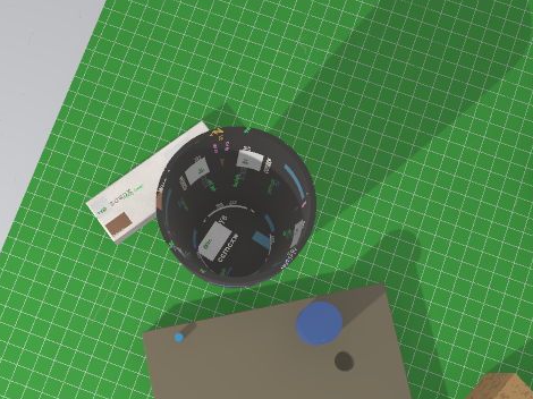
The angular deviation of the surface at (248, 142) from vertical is 2 degrees.
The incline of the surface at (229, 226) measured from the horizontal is 0 degrees.
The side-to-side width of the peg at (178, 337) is 0.5 centimetres.
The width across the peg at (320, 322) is 2.6 centimetres.
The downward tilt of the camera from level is 76 degrees.
